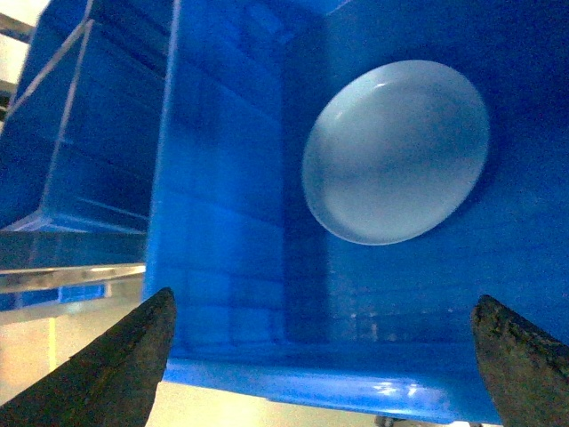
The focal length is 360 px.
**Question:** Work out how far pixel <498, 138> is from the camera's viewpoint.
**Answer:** Roughly 30.2 centimetres.

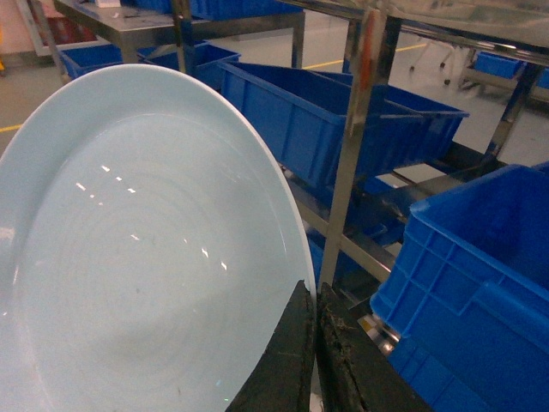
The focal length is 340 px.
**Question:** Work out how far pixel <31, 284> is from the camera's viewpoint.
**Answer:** Roughly 16.3 centimetres.

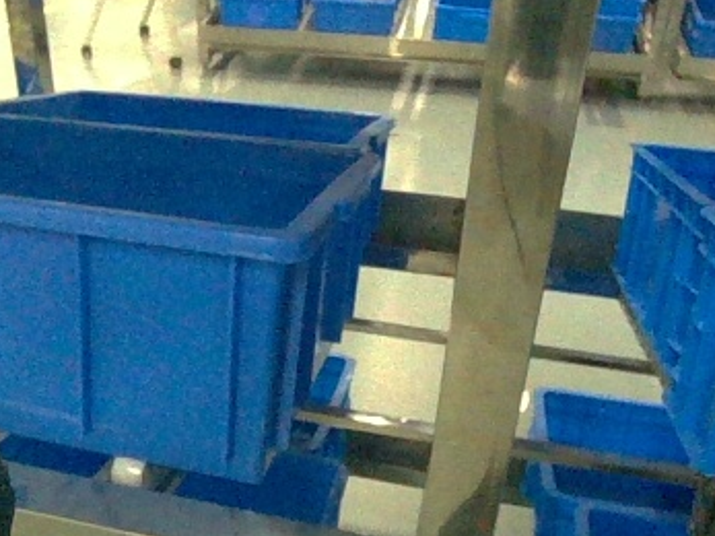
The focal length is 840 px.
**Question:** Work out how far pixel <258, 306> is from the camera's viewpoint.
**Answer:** Roughly 49.6 centimetres.

